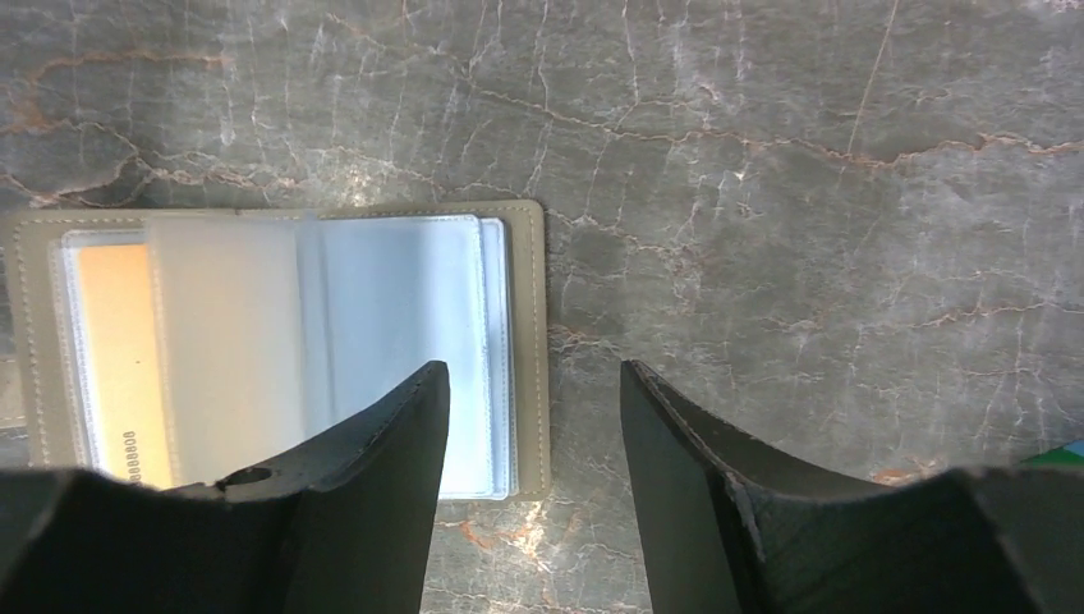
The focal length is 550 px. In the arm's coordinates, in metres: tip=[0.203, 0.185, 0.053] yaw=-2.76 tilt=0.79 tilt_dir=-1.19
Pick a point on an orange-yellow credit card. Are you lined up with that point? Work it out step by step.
Orange-yellow credit card: pixel (114, 310)
Going straight down, the gripper lands at: (535, 346)
Offset right in the picture ≈ -0.142 m
Offset up in the picture ≈ 0.014 m
Picture right, in the arm's axes = (cos(yaw), sin(yaw)) = (cos(-2.76), sin(-2.76)) = (-0.928, -0.372)
Picture up, in the arm's axes = (-sin(yaw), cos(yaw)) = (0.372, -0.928)
Move = offset right * picture right + offset up * picture up = -0.142 * (-0.928, -0.372) + 0.014 * (0.372, -0.928) = (0.137, 0.040) m
Target = tip + move = (0.203, 0.185) + (0.137, 0.040) = (0.340, 0.225) m
Length of the move = sqrt(0.137^2 + 0.040^2) = 0.143 m
Lined up (within 0.02 m)? 0.143 >= 0.02, so no
